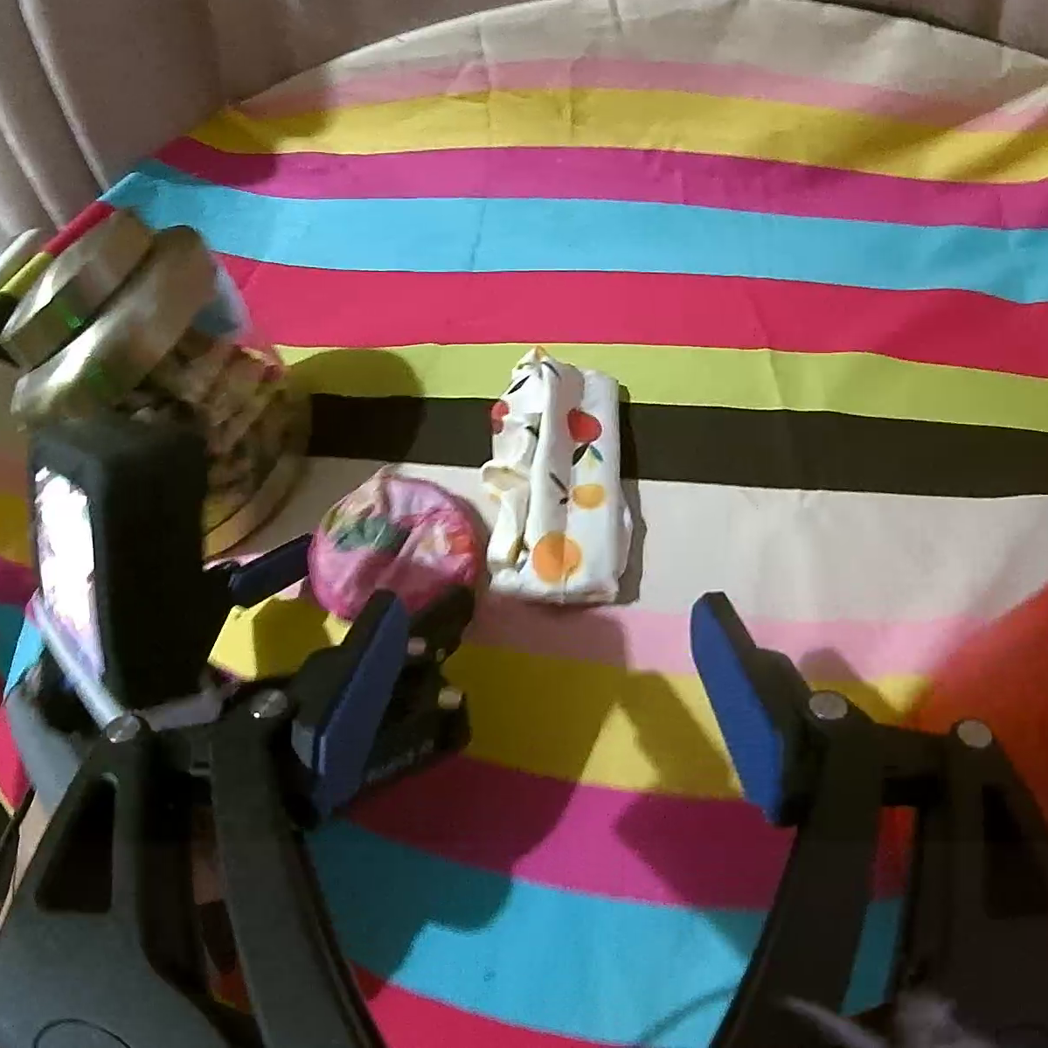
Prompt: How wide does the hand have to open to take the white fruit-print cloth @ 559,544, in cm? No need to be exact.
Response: 6 cm wide.

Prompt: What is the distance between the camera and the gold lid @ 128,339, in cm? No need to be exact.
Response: Around 17 cm.

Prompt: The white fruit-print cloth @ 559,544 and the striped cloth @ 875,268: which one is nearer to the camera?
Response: That would be the white fruit-print cloth.

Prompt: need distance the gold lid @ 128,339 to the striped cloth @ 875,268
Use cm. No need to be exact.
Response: Just about 41 cm.

